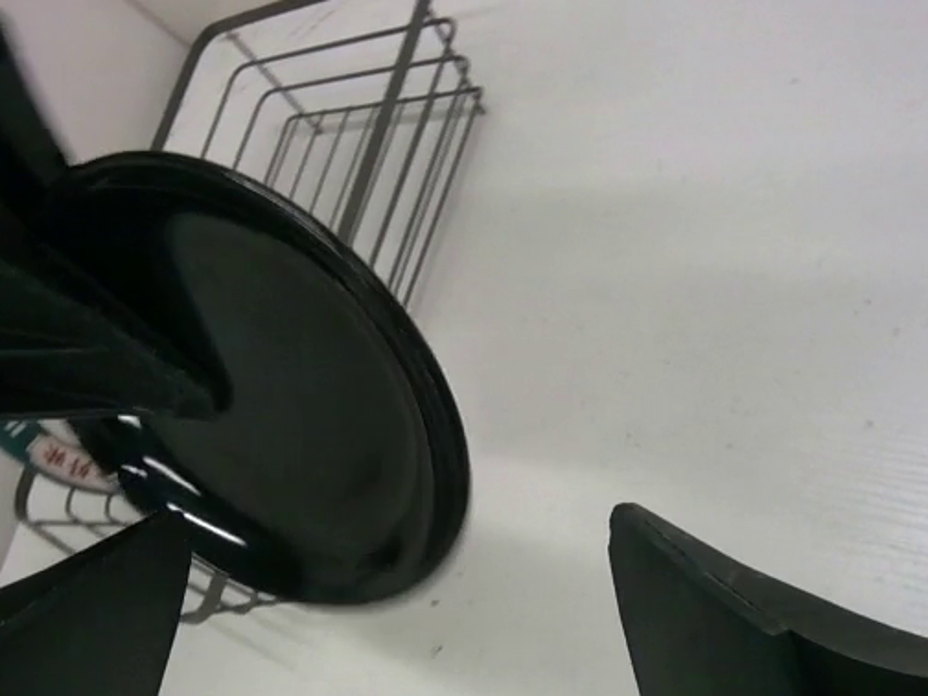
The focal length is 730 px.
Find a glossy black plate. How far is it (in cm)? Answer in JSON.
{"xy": [323, 488], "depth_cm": 22.7}
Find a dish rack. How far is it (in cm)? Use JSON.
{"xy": [356, 115], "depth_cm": 60.2}
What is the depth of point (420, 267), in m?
0.51
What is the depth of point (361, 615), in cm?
45.2
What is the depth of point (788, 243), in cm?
36.2
